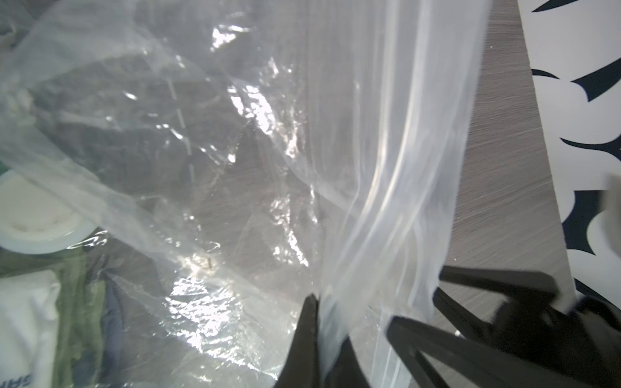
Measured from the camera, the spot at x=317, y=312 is 8.2 centimeters away.
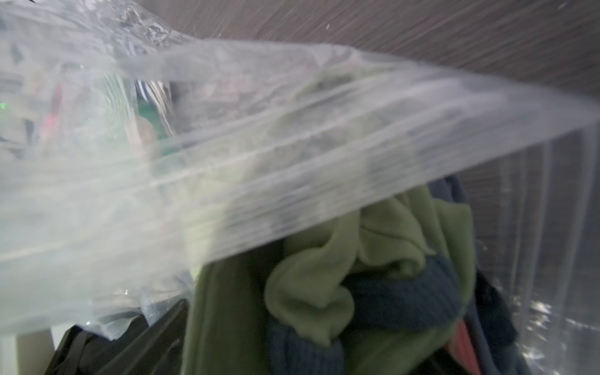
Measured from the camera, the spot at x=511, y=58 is 7.7 centimeters away.
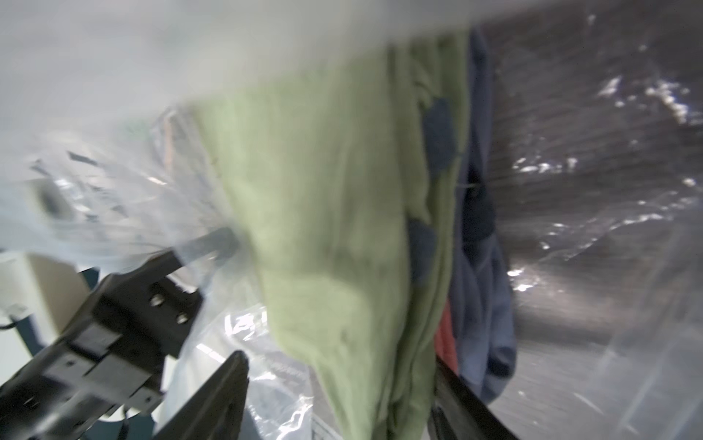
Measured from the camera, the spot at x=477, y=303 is 9.9 centimeters away.
